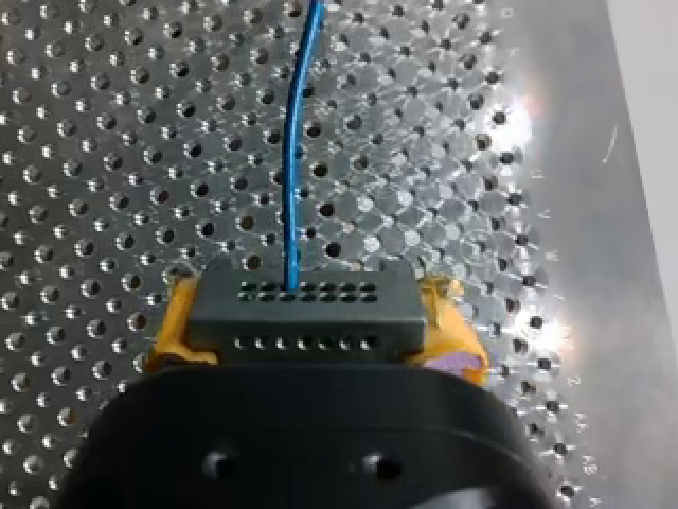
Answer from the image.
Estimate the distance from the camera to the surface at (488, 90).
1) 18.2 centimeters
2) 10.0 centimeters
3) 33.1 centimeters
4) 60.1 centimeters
3
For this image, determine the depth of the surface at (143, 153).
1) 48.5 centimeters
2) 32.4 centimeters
2
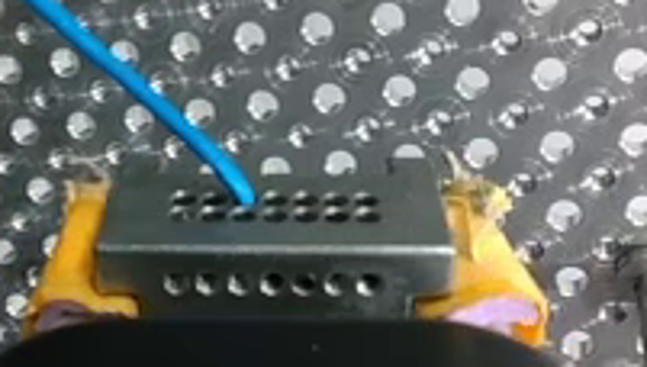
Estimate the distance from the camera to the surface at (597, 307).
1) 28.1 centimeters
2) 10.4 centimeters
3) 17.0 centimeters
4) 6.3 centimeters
1
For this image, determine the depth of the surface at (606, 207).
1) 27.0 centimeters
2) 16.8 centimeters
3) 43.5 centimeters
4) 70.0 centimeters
1
